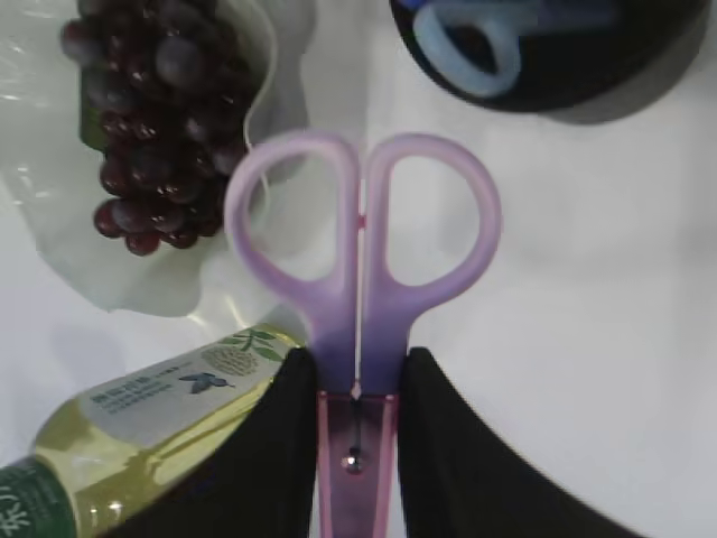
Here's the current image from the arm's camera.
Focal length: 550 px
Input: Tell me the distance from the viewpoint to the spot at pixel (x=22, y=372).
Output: 50.2 centimeters
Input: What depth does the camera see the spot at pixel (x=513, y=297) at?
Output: 25.5 centimeters
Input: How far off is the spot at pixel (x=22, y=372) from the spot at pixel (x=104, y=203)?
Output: 30.5 centimeters
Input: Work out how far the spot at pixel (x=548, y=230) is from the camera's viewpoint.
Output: 24.2 centimeters
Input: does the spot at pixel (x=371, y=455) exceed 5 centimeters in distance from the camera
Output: yes
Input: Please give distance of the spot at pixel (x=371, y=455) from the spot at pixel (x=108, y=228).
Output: 22.1 centimeters
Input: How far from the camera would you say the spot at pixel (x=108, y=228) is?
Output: 28.5 centimeters
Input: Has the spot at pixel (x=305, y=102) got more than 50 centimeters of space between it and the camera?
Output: no
